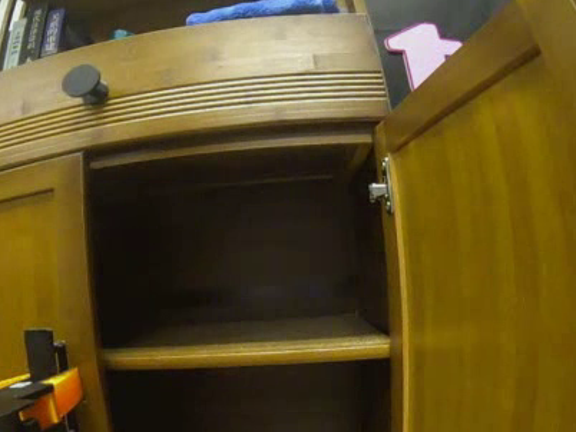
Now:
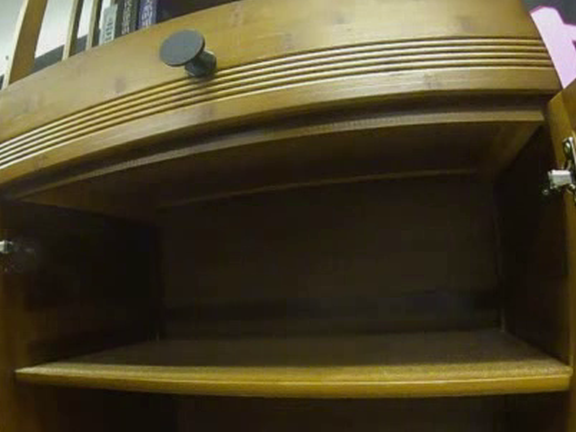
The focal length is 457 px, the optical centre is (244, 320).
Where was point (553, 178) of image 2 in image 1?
[373, 189]
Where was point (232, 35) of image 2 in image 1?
[124, 68]
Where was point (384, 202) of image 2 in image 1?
[250, 203]
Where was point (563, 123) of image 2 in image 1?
[383, 146]
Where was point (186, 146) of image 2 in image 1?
[81, 163]
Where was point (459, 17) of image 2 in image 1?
[314, 55]
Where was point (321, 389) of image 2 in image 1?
[188, 360]
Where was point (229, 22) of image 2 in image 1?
[123, 56]
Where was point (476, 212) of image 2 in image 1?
[333, 212]
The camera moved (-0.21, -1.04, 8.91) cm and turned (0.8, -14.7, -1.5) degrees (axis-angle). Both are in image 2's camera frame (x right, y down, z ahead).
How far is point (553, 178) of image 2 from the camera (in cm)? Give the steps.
Match in image 1: (373, 189)
Lens distortion: too large to triangulate
Estimated depth ≈ 25.1 cm
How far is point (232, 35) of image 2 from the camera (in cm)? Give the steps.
Match in image 1: (124, 68)
Lens distortion: too large to triangulate
Estimated depth ≈ 31.8 cm
